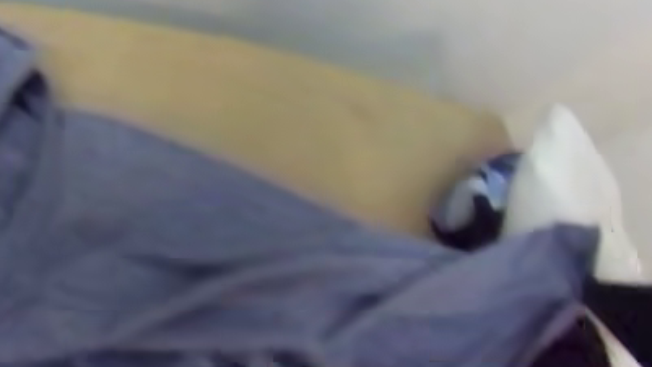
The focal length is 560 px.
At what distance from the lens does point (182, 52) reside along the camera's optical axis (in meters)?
0.34

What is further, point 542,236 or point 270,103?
point 270,103

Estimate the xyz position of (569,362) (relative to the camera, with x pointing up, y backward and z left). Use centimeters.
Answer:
(-14.8, -46.1, -23.3)

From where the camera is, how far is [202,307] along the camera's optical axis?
0.25 metres

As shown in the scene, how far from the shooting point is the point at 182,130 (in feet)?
1.04

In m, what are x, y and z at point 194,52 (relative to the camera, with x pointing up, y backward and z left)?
(0.086, -0.352, 0.082)

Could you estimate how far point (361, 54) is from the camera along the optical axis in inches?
22.74

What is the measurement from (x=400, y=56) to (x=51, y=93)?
16.85 inches

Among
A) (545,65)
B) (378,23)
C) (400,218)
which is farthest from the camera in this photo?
(545,65)

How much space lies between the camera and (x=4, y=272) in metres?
0.20

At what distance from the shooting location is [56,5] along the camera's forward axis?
1.101 ft

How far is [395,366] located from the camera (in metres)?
0.28

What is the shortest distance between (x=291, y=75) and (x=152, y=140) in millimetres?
163

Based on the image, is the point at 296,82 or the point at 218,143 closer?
the point at 218,143

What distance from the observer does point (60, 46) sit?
281 mm

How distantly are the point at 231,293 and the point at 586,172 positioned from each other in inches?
14.45

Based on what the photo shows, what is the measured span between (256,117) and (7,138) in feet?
0.57

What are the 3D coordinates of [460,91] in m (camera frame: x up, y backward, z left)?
(0.129, -0.782, -0.198)

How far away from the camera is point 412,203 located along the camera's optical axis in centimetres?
45.7

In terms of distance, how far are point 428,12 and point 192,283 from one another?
0.40 metres

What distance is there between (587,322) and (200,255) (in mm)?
357

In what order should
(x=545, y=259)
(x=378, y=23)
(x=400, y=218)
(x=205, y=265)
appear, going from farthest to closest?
1. (x=378, y=23)
2. (x=400, y=218)
3. (x=545, y=259)
4. (x=205, y=265)

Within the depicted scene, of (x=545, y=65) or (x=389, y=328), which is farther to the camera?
(x=545, y=65)
